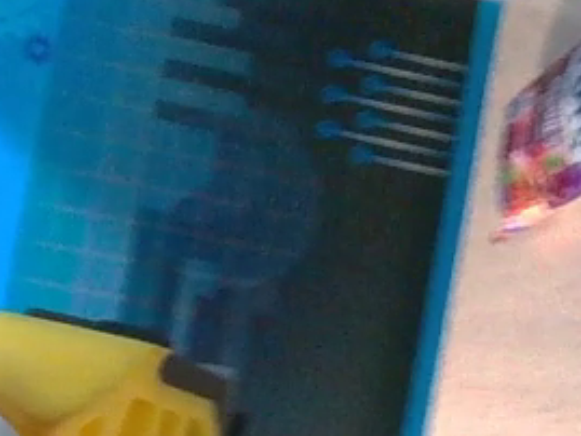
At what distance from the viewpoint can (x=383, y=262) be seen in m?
0.881

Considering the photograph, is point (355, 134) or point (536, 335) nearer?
point (536, 335)

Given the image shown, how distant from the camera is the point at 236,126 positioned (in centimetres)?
86.8

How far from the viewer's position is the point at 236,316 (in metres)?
0.837

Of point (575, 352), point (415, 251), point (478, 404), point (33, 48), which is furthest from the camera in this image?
point (415, 251)

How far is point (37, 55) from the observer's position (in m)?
0.833

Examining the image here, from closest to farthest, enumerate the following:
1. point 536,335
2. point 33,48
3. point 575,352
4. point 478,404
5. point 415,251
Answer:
point 575,352
point 536,335
point 478,404
point 33,48
point 415,251

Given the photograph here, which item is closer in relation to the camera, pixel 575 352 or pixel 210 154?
pixel 575 352

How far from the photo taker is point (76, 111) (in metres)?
0.833

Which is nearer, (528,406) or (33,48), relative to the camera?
(528,406)

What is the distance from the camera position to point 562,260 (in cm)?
64.3

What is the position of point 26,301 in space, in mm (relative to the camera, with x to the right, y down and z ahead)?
(-254, 79, 790)

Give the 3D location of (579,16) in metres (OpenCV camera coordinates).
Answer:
(0.217, -0.152, 0.716)

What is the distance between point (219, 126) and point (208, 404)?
69.9 centimetres

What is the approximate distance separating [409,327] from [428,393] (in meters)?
0.075

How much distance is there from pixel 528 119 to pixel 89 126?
15.95 inches

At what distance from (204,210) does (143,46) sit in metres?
0.176

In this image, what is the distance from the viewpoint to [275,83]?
0.885 meters

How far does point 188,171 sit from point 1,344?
0.708m

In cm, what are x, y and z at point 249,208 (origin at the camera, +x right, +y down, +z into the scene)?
(-4.2, -0.9, 85.7)

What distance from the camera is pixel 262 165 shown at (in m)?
0.867

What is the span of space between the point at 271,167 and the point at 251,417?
25.1cm

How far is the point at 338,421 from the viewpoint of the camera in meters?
0.846
